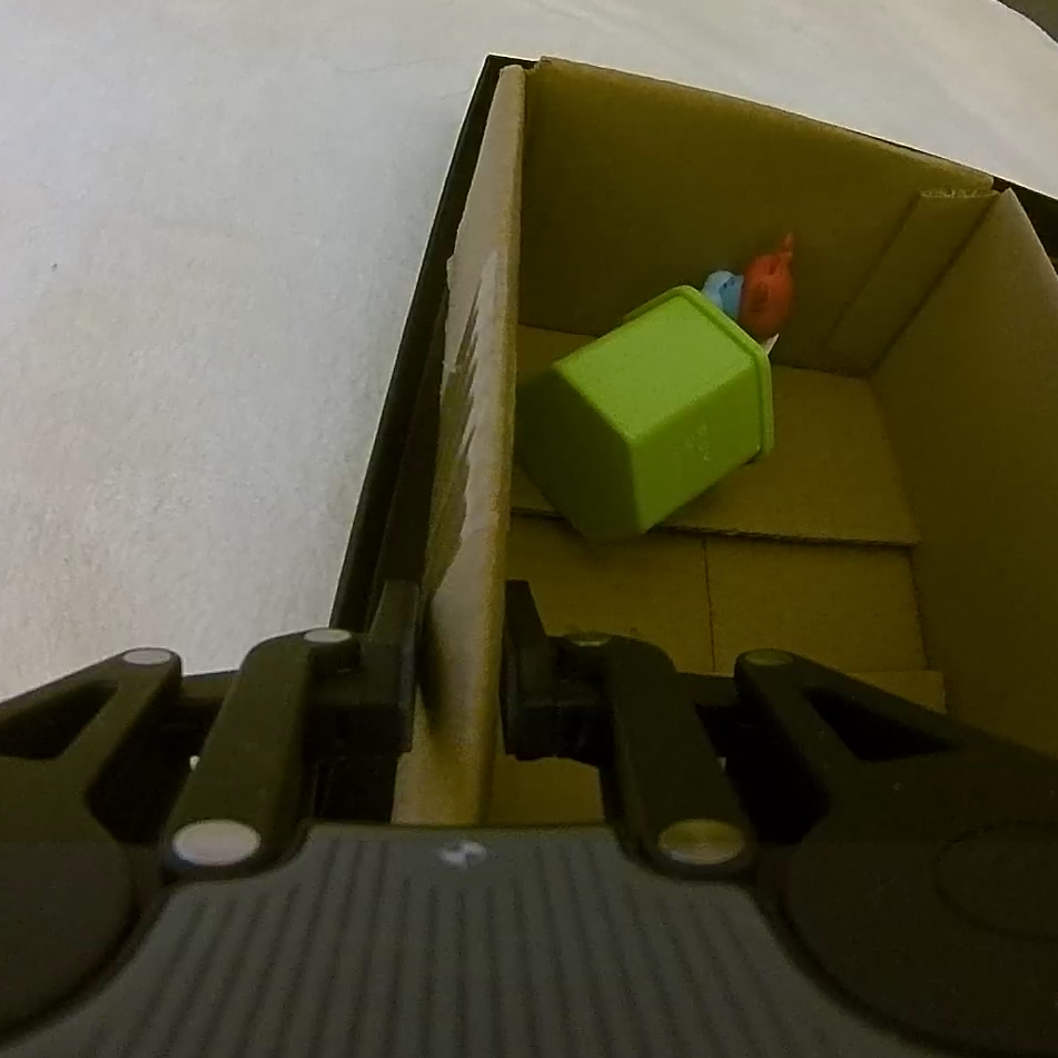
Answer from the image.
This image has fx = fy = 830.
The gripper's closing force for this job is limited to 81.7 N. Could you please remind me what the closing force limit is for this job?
81.7 N
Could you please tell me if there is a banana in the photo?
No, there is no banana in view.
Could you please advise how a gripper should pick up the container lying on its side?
Gently, by its rim or opposite sides.
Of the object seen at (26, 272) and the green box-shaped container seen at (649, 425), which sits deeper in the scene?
The object seen at (26, 272)
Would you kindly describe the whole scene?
A black two-fingered gripper is positioned over the left wall of an open cardboard box, with one finger on each side of it. Inside the box are a green container lying on its side and a small red and light blue object behind it. A white cloth-like surface surrounds the box.
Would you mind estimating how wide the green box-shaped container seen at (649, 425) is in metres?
0.048 m
